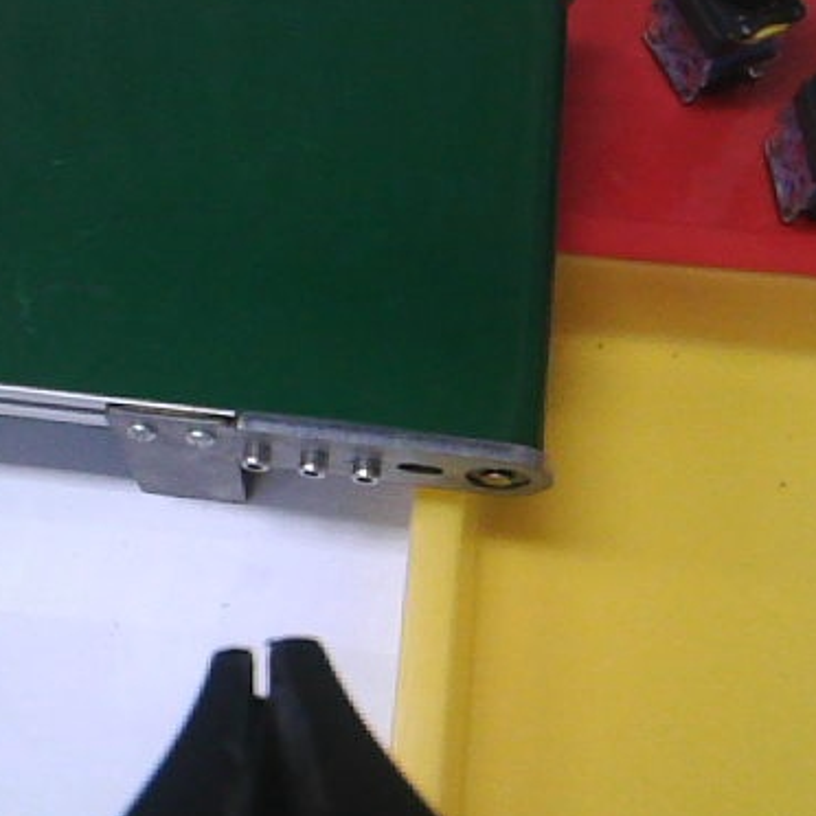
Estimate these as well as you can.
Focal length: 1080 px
- Figure out the distance from the fingertips to the yellow tray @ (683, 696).
[1] 22.9 cm
[2] 48.7 cm
[3] 10.7 cm
- [1]
